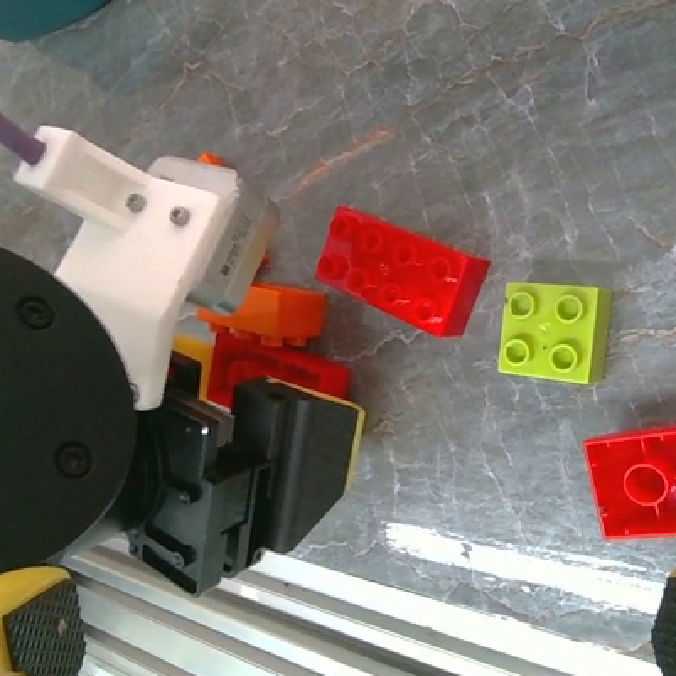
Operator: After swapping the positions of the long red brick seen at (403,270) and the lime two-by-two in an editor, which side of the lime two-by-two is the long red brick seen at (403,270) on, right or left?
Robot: Right
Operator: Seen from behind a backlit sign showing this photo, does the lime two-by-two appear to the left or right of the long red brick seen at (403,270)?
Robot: Left
